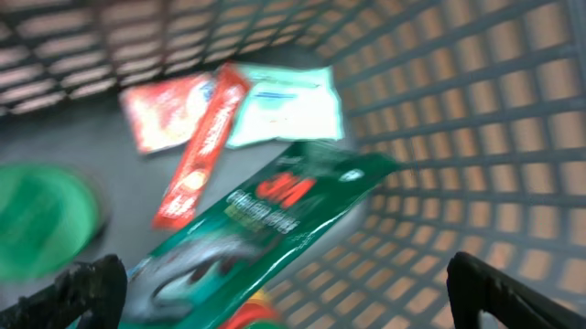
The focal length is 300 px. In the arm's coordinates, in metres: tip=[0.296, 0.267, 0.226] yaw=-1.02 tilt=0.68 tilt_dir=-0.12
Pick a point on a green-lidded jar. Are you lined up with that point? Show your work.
Green-lidded jar: pixel (51, 218)
Where the gripper would land, going straight down: (194, 211)
Gap right in the image ~ -0.091 m
Gap up in the image ~ 0.005 m (as if seen from straight overhead; perspective puts the point's pixel below the landing spot)
Image right, in the arm's axes = (cos(yaw), sin(yaw)) = (cos(-1.02), sin(-1.02)) = (0.523, -0.852)
Image up, in the arm's axes = (-sin(yaw), cos(yaw)) = (0.852, 0.523)
Move = gap right * image right + gap up * image up = -0.091 * (0.523, -0.852) + 0.005 * (0.852, 0.523) = (-0.043, 0.080) m
Target = tip + move = (0.296, 0.267) + (-0.043, 0.080) = (0.253, 0.347) m
Distance to move = sqrt((-0.043)**2 + 0.080**2) = 0.091 m
Lined up (within 0.02 m)? 0.091 >= 0.02, so no
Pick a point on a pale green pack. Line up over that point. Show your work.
Pale green pack: pixel (289, 109)
Where the gripper would land, going straight down: (194, 211)
Gap right in the image ~ 0.088 m
Gap up in the image ~ 0.102 m
Image right, in the arm's axes = (cos(yaw), sin(yaw)) = (cos(-1.02), sin(-1.02)) = (0.523, -0.852)
Image up, in the arm's axes = (-sin(yaw), cos(yaw)) = (0.852, 0.523)
Move = gap right * image right + gap up * image up = 0.088 * (0.523, -0.852) + 0.102 * (0.852, 0.523) = (0.133, -0.022) m
Target = tip + move = (0.296, 0.267) + (0.133, -0.022) = (0.429, 0.245) m
Distance to move = sqrt(0.133**2 + (-0.022)**2) = 0.135 m
Lined up already (within 0.02 m)? 0.135 >= 0.02, so no
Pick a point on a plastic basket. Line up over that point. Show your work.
Plastic basket: pixel (461, 69)
Where the gripper would land, going straight down: (194, 211)
Gap right in the image ~ 0.176 m
Gap up in the image ~ 0.117 m
Image right, in the arm's axes = (cos(yaw), sin(yaw)) = (cos(-1.02), sin(-1.02)) = (0.523, -0.852)
Image up, in the arm's axes = (-sin(yaw), cos(yaw)) = (0.852, 0.523)
Move = gap right * image right + gap up * image up = 0.176 * (0.523, -0.852) + 0.117 * (0.852, 0.523) = (0.192, -0.089) m
Target = tip + move = (0.296, 0.267) + (0.192, -0.089) = (0.488, 0.178) m
Distance to move = sqrt(0.192**2 + (-0.089)**2) = 0.212 m
Lined up already (within 0.02 m)? 0.212 >= 0.02, so no
